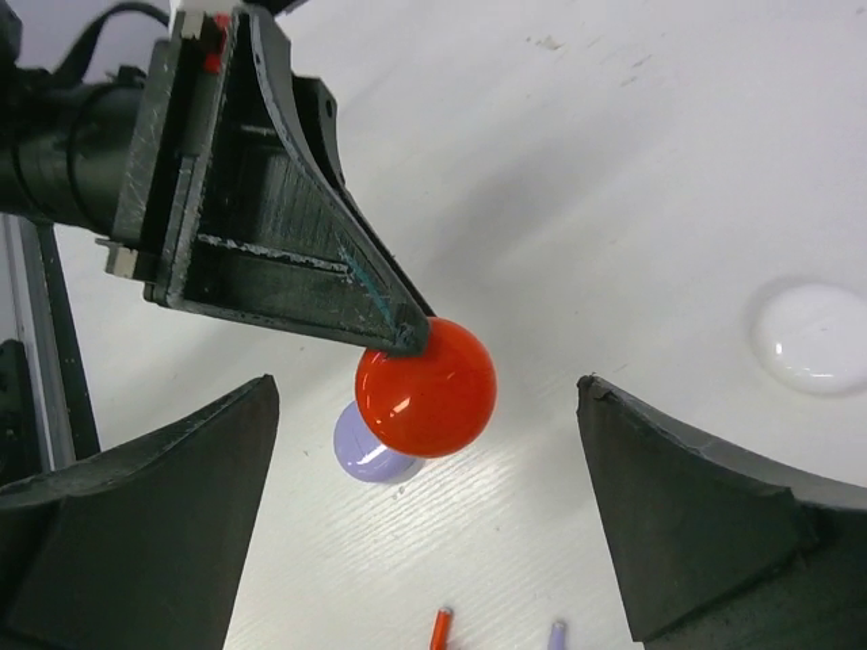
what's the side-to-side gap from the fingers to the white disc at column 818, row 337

Right by 168 mm

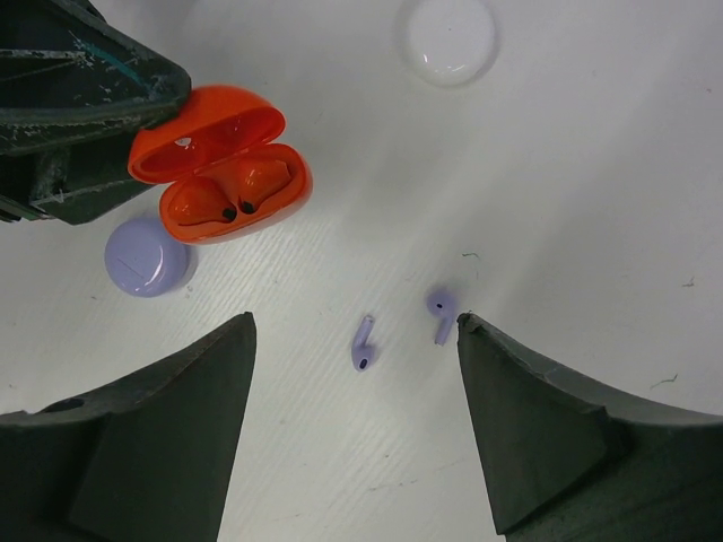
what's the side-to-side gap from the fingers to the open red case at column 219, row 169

Left by 41 mm

